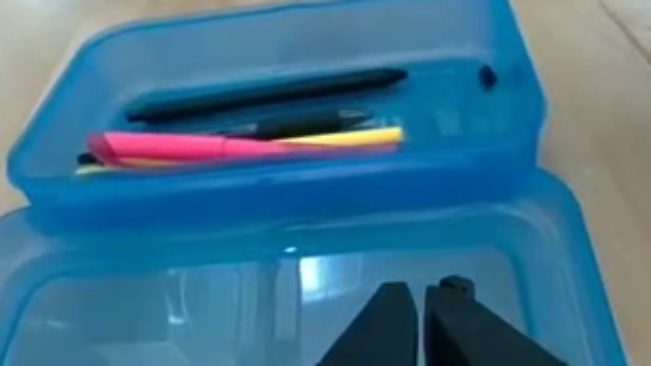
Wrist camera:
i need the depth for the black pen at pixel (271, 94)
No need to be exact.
approximately 35 cm
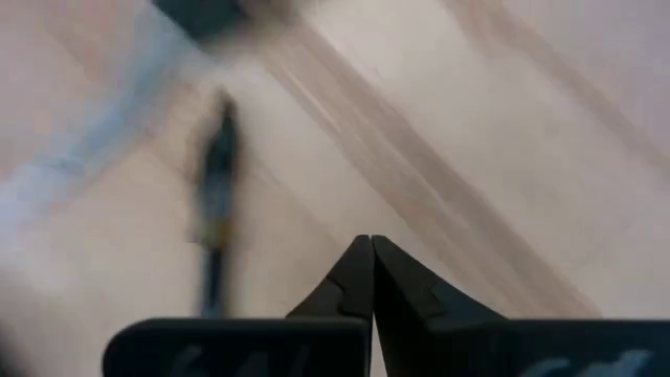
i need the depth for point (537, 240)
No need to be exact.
approximately 11 cm
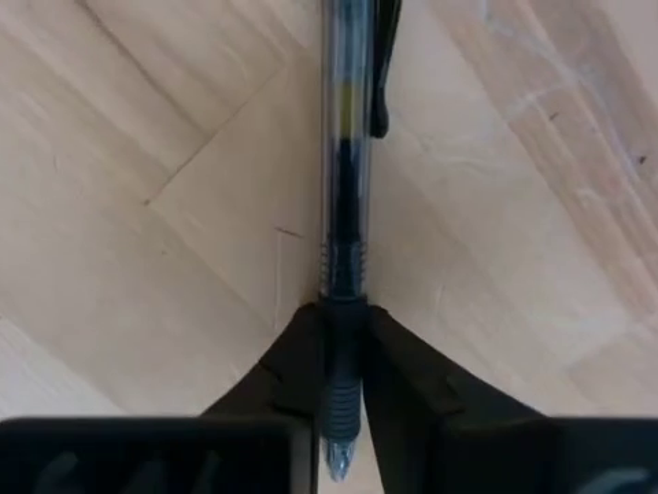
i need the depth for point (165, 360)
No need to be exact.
approximately 11 cm
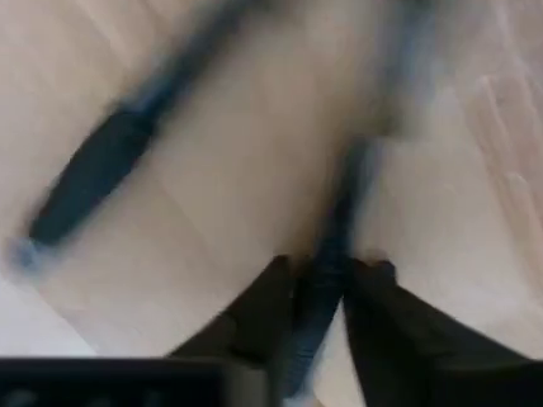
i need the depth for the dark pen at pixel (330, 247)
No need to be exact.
approximately 10 cm
